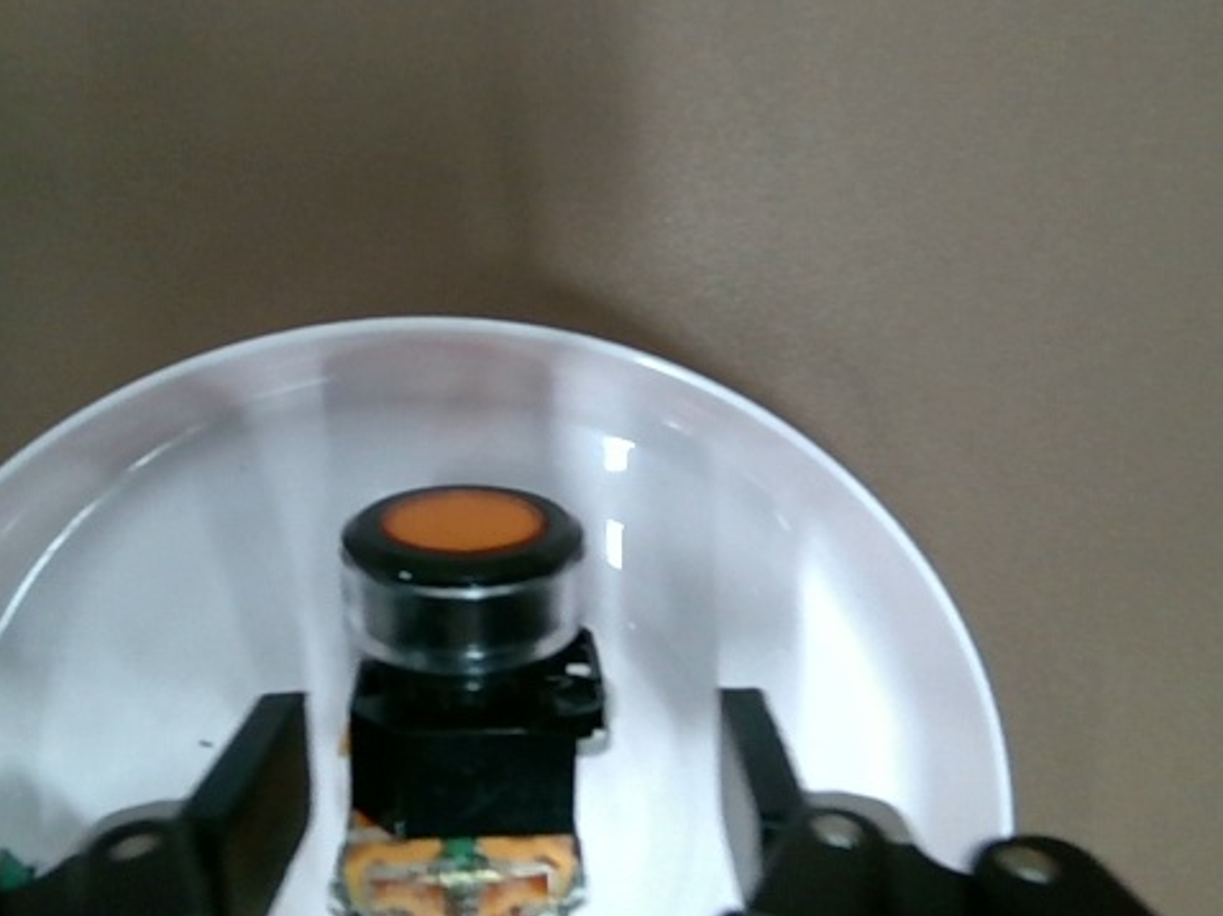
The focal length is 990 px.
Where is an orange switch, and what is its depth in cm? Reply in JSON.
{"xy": [461, 638], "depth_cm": 12.7}
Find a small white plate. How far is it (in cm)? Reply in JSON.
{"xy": [60, 523], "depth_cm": 14.7}
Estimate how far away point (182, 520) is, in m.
0.150
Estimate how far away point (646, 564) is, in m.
0.158
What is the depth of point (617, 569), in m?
0.158
